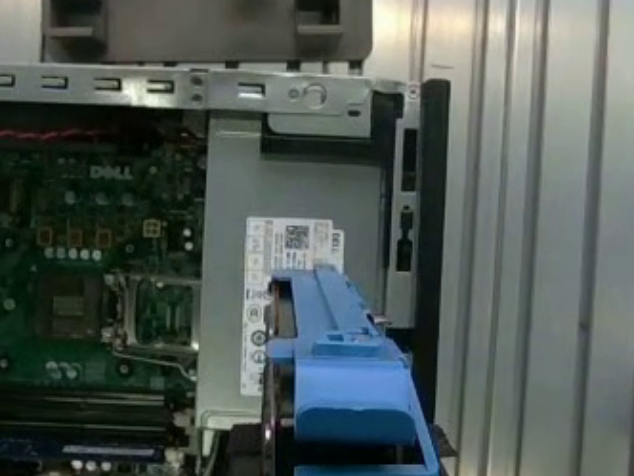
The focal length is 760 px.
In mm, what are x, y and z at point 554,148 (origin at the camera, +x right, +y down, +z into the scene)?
(155, -59, 498)

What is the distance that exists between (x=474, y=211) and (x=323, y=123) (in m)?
0.211

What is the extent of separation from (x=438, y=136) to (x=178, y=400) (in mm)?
251

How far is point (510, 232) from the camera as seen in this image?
1.643 feet

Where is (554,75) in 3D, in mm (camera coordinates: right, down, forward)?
(155, -106, 494)

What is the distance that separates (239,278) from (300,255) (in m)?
0.028

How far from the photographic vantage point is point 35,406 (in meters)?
0.468

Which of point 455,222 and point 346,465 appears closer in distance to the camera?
point 346,465

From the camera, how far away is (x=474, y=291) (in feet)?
1.651

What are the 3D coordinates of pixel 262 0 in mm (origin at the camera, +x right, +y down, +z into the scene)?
(-35, -151, 473)

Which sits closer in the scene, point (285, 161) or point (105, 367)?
point (285, 161)

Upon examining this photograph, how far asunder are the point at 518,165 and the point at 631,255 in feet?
0.311

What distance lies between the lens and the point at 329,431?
0.121 metres

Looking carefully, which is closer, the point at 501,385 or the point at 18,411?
the point at 18,411

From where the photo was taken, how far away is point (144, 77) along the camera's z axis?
0.308 m

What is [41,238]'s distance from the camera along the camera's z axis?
461 mm

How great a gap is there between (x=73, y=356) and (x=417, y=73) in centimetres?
28.2

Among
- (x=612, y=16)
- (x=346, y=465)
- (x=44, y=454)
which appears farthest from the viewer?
(x=612, y=16)

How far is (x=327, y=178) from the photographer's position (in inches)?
13.00

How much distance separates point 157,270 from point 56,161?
92 millimetres

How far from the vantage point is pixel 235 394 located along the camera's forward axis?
337mm

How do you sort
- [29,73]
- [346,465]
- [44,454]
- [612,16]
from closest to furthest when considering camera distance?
[346,465] → [29,73] → [44,454] → [612,16]

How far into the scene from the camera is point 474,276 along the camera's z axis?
50.2 cm
